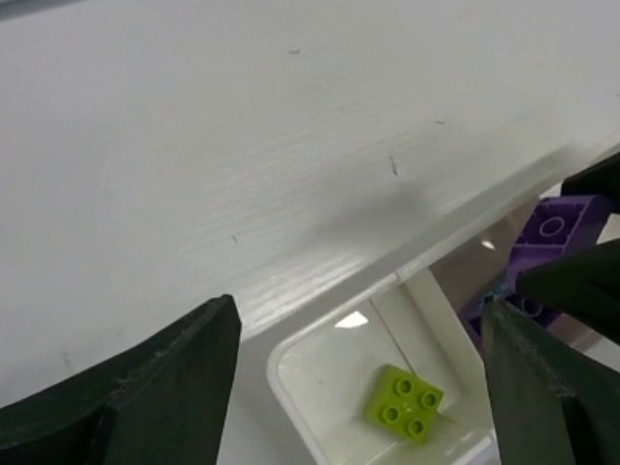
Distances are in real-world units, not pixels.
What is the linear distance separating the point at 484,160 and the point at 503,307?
0.915ft

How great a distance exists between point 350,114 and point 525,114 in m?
0.13

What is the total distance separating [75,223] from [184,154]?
6.6 centimetres

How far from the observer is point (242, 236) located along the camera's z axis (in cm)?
34.8

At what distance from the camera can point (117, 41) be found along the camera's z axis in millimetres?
351

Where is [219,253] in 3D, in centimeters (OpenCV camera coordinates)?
(-4.8, 1.2, 34.3)

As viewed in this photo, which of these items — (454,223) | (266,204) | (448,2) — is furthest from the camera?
(448,2)

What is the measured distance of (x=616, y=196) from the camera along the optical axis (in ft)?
0.98

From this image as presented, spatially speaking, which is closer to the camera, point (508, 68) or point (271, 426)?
point (271, 426)

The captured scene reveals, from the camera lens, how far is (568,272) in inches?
10.16

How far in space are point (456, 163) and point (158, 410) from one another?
12.42 inches

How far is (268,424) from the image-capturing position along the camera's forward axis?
0.33m

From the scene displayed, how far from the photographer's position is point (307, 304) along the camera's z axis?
1.144 feet

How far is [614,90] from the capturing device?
42.9 cm

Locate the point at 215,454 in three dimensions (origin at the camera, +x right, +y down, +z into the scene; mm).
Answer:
(-20, 48, 136)

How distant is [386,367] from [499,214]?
0.346 ft

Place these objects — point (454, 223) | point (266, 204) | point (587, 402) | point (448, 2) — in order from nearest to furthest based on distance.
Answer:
point (587, 402) < point (266, 204) < point (454, 223) < point (448, 2)

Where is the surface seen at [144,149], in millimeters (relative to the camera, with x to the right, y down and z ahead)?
(-87, -44, 344)

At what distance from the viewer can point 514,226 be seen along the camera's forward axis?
38.3 centimetres

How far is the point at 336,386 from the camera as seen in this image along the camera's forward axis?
0.34 metres

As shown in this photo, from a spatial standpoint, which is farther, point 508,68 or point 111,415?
point 508,68

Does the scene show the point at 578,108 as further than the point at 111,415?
Yes

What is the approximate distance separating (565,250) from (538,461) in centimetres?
20.4
